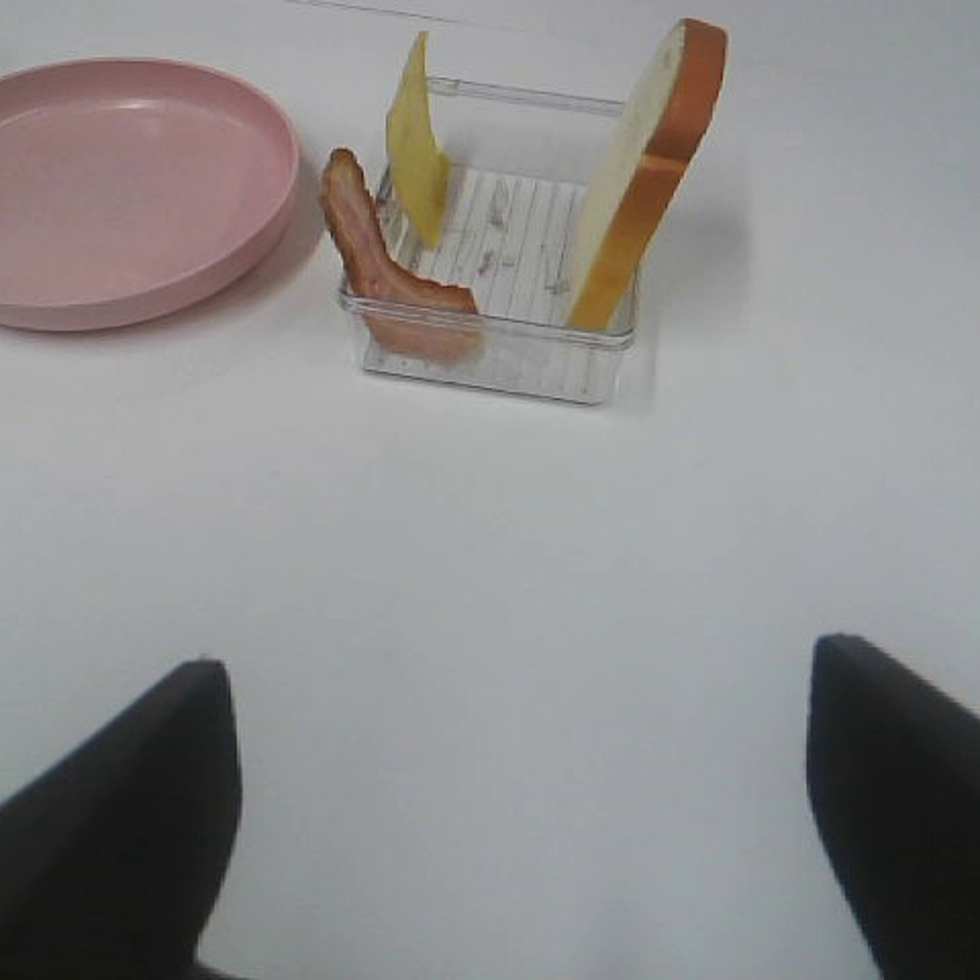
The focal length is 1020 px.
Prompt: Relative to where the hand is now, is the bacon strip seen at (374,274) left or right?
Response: Confirmed: left.

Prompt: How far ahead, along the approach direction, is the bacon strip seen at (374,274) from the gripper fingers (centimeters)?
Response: 35.1 cm or so.

